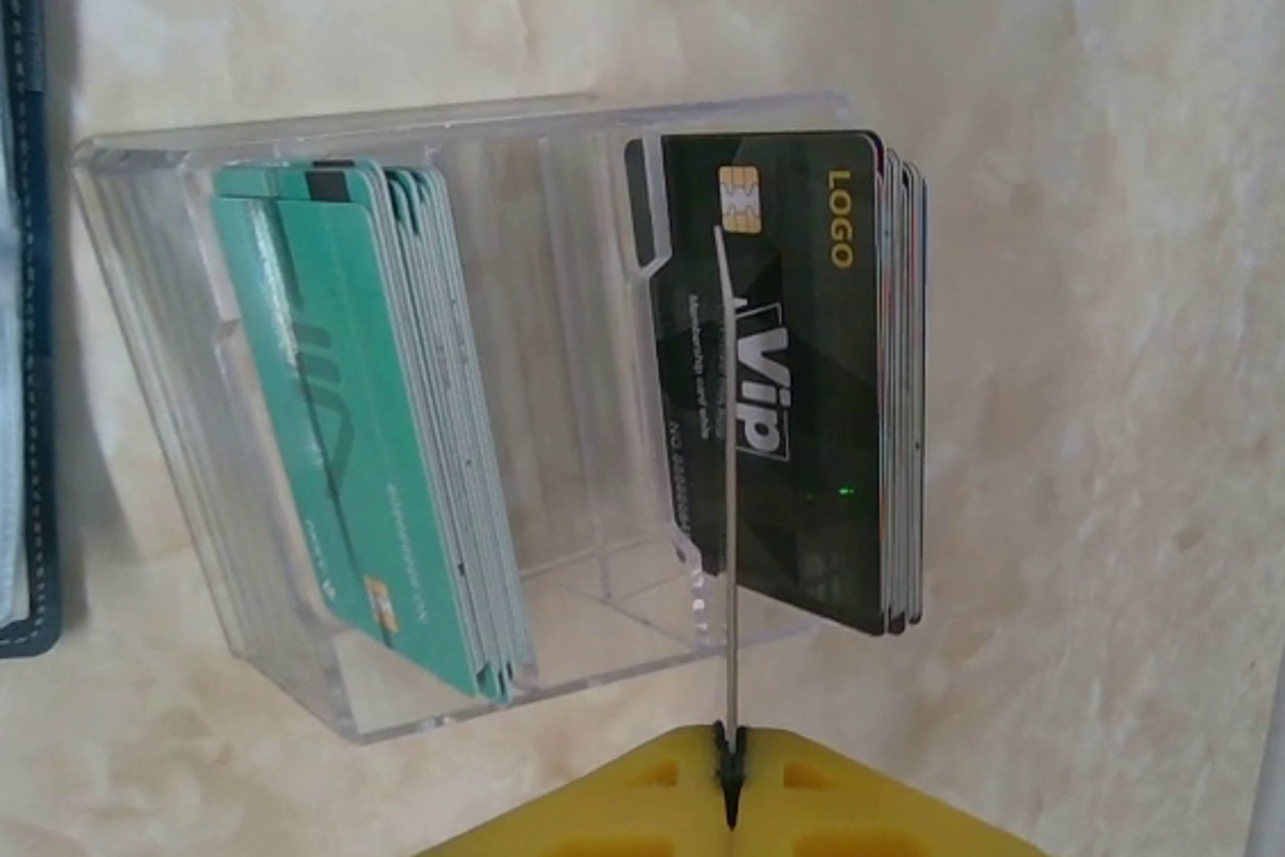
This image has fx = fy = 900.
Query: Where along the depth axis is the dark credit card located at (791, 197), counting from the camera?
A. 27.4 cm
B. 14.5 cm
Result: B
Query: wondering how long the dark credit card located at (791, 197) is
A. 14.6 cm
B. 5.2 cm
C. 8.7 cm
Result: C
